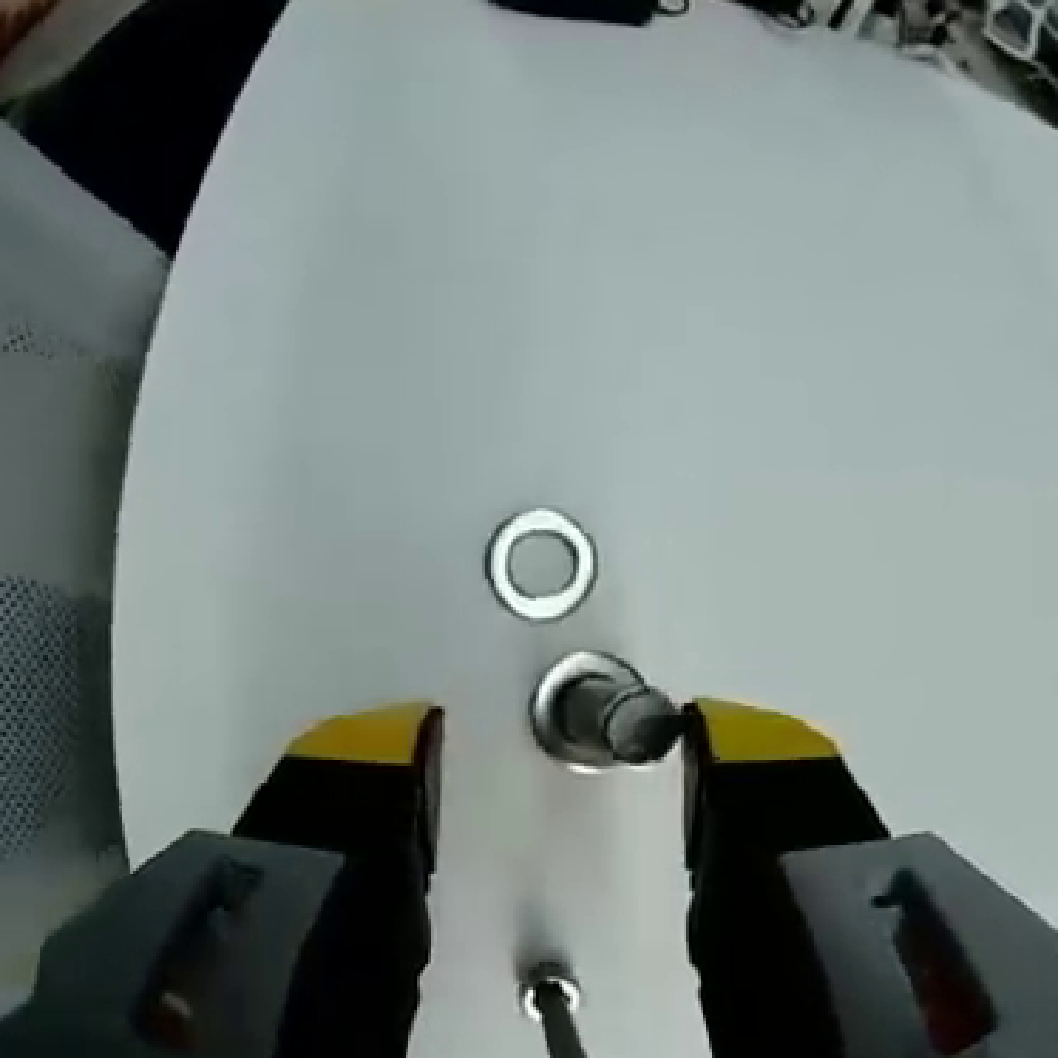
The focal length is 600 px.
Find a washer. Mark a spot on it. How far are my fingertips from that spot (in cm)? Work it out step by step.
Where the fingertips would meet: pixel (584, 689), depth: about 12.8 cm
Washer: pixel (540, 520), depth: about 19.8 cm
Ahead = object depth - fingertip depth = 19.8 - 12.8 = 7.0 cm
Right of the fingertips: about -0.9 cm
Down from the fingertips: about -3.0 cm
Total distance = sqrt(ahead^2 + right^2 + down^2) = sqrt(7.0^2 + (-0.9)^2 + (-3.0)^2) = 7.7 cm
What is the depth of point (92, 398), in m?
0.200
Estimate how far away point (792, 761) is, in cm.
7.9
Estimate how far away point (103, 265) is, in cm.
19.5
